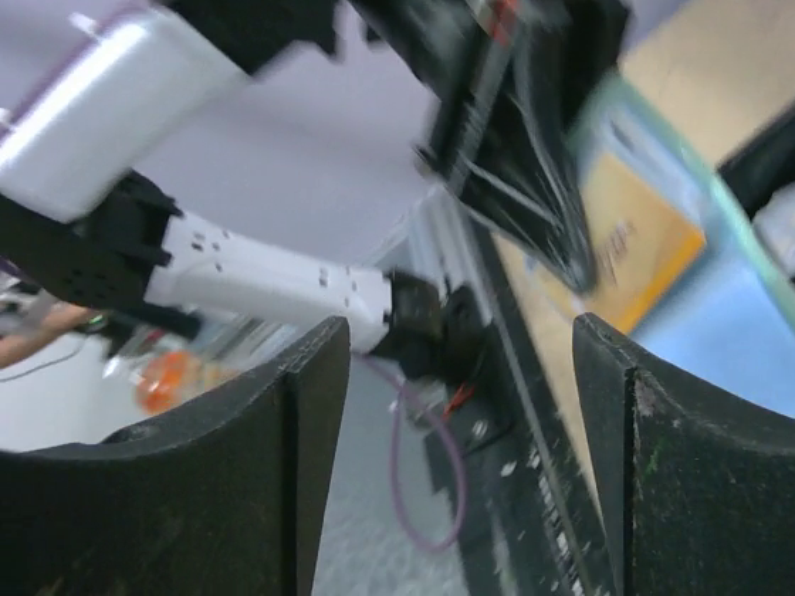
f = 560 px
**Looking at a transparency of this image from the side where it reads correctly, is the orange-yellow card at 639,249 to the left or right?**
right

**If a marble started at the light blue card at 737,341 and rolled straight toward the right edge of the photo, would it cross the photo's centre line?**
no

**If this photo were flipped upside down, would the light blue card at 737,341 appear below the orange-yellow card at 639,249?**
no

